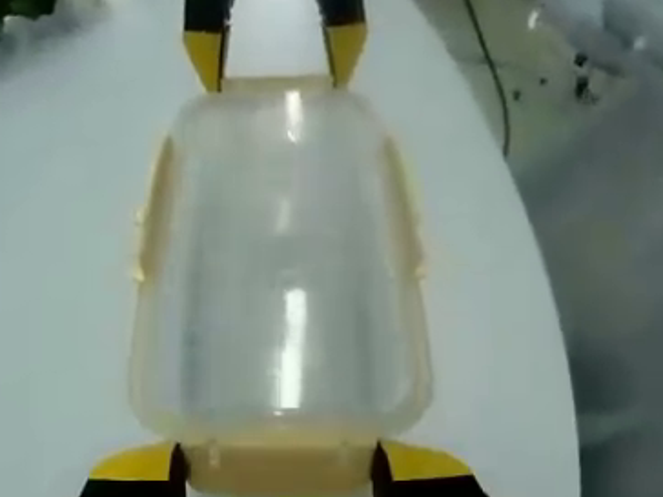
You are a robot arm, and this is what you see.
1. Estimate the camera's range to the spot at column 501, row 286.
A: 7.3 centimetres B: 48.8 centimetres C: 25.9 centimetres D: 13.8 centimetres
C
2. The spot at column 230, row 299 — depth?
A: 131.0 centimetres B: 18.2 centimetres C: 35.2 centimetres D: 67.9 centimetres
B
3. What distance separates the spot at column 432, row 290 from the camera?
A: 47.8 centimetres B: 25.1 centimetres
B
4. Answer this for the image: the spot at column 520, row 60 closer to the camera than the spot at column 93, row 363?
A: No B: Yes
A
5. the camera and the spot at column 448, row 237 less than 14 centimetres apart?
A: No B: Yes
A
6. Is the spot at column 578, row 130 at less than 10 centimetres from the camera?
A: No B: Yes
A
